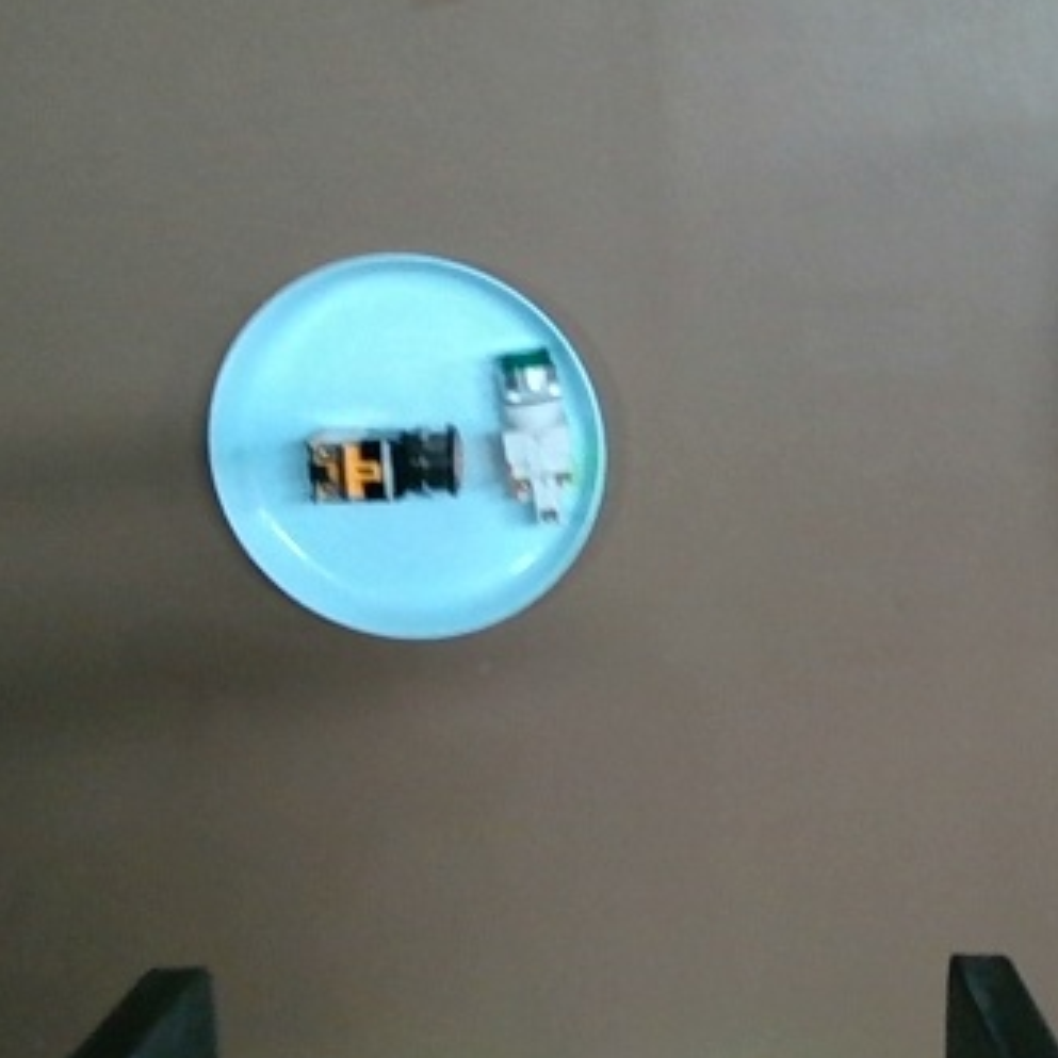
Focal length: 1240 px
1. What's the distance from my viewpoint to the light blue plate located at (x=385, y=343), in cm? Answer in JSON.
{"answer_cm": 58.5}
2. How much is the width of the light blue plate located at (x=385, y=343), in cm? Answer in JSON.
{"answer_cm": 18.6}
